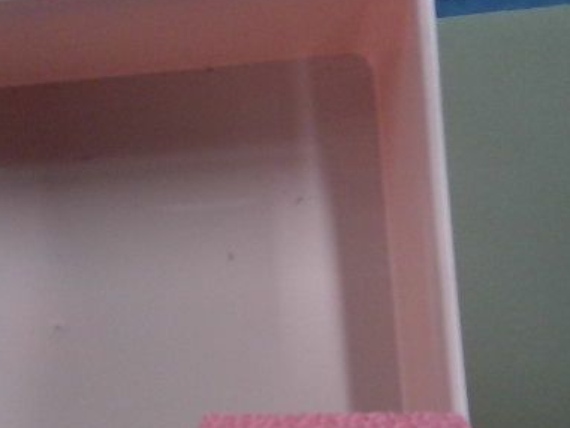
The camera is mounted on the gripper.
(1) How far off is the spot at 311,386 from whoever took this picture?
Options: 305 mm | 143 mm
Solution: 305 mm
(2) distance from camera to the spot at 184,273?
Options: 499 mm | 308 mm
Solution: 308 mm
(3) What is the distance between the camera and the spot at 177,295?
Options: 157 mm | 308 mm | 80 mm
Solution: 308 mm
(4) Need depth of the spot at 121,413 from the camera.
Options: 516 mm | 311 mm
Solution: 311 mm
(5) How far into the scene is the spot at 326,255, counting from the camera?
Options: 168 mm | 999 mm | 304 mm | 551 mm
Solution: 304 mm
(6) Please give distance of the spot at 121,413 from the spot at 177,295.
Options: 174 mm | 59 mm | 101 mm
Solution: 59 mm
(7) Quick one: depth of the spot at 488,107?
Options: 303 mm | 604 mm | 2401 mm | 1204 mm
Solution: 303 mm
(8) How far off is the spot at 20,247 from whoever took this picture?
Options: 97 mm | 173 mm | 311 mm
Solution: 311 mm
